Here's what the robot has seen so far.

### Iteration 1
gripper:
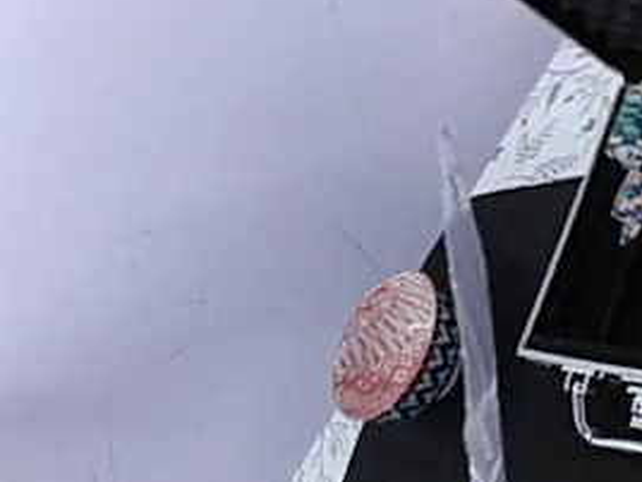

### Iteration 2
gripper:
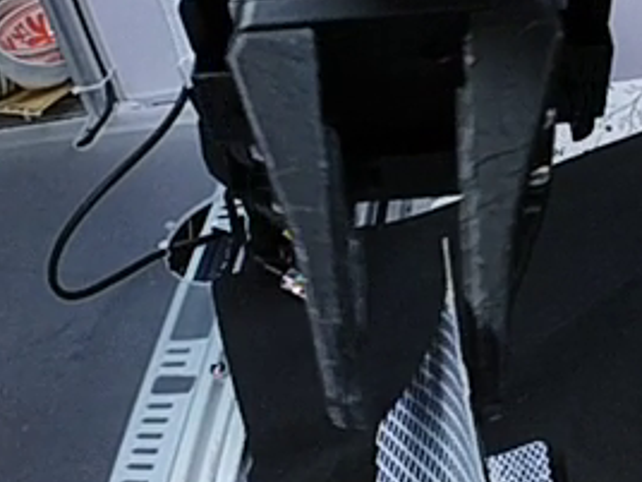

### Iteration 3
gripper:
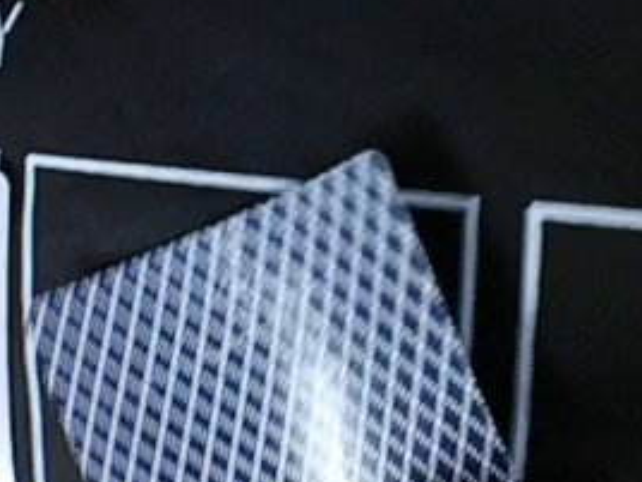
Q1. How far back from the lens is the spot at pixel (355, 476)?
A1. It's 9.8 cm away.

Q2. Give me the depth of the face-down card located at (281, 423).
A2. Looks like 10.1 cm.

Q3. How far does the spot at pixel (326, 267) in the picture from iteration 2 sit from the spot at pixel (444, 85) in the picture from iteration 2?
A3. My estimate is 5.0 cm.

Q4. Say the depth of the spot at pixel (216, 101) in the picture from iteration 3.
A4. Maybe 11.0 cm.

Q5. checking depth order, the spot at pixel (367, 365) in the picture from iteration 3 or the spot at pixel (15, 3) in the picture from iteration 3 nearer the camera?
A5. The spot at pixel (367, 365) in the picture from iteration 3 is closer to the camera.

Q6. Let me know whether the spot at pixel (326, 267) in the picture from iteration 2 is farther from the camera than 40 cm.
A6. No.

